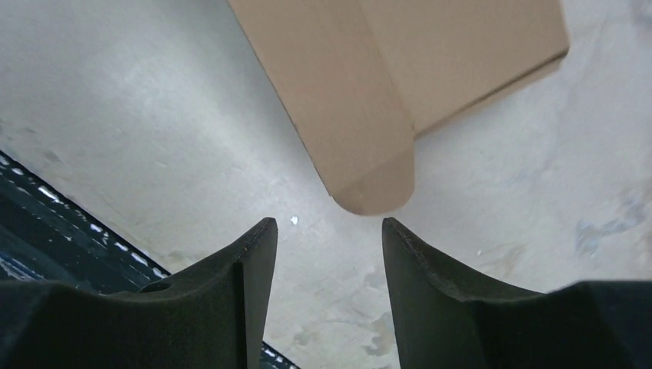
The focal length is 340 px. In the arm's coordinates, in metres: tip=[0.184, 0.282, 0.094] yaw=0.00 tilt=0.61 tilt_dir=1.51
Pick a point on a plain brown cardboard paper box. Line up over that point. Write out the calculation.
Plain brown cardboard paper box: at (381, 67)
Where the gripper would land: (325, 177)
Gap right in the picture ≈ 0.024 m
Gap up in the picture ≈ 0.067 m
Picture right, in the arm's axes = (cos(yaw), sin(yaw)) = (cos(0.00), sin(0.00)) = (1.000, 0.000)
Picture up, in the arm's axes = (-sin(yaw), cos(yaw)) = (0.000, 1.000)
Move = gap right × picture right + gap up × picture up = 0.024 × (1.000, 0.000) + 0.067 × (0.000, 1.000) = (0.024, 0.067) m
Goal = tip + move = (0.184, 0.282) + (0.024, 0.067) = (0.208, 0.349) m
Distance to move = √(0.024² + 0.067²) = 0.071 m
Lined up already (within 0.02 m)? 0.071 ≥ 0.02, so no
